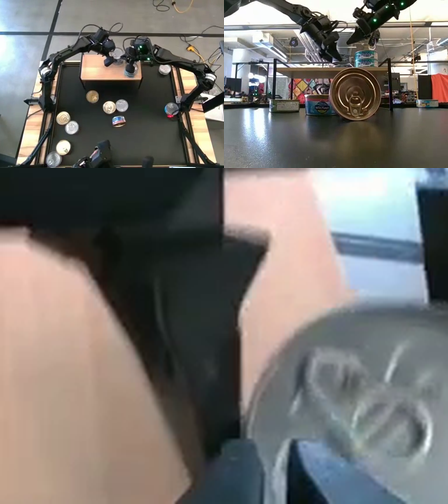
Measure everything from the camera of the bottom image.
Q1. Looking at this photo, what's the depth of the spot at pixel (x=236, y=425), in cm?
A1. around 16.8 cm

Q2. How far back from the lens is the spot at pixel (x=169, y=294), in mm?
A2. around 142 mm

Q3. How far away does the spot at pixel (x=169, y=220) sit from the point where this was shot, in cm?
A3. around 13.5 cm

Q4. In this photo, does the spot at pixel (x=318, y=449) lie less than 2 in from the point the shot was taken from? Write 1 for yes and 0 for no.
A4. 0

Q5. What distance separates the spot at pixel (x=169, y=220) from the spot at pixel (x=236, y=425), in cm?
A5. around 5.4 cm

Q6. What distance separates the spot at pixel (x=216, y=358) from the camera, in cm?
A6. around 15.6 cm

